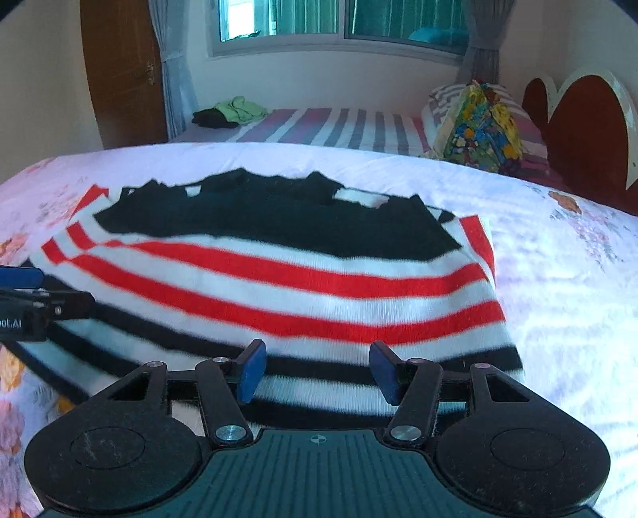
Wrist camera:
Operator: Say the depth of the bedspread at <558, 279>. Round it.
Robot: About 21 centimeters from the camera.
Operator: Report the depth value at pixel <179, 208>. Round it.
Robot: The camera is 27 centimeters from pixel <179, 208>.
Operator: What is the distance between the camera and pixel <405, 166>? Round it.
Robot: About 36 centimeters from the camera.
